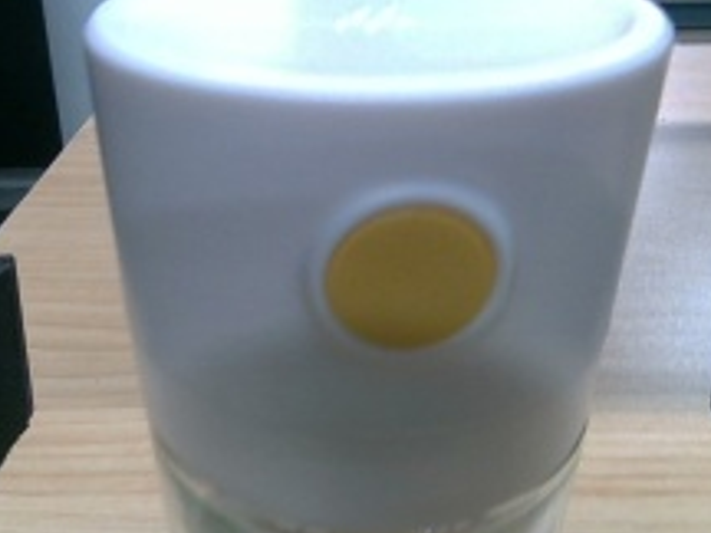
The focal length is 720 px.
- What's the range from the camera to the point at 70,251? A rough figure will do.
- It's roughly 11 inches from the lens.
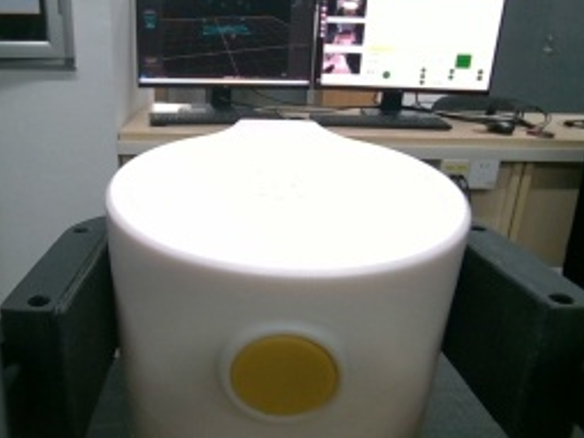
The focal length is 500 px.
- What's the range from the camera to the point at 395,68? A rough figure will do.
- It's roughly 66 inches from the lens.
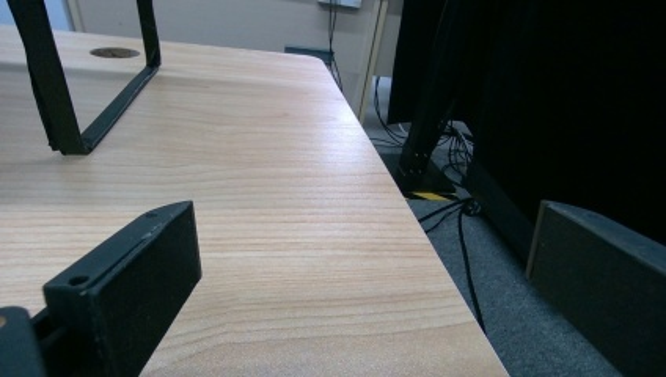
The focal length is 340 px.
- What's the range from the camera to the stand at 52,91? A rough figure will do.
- It's roughly 7 inches from the lens.
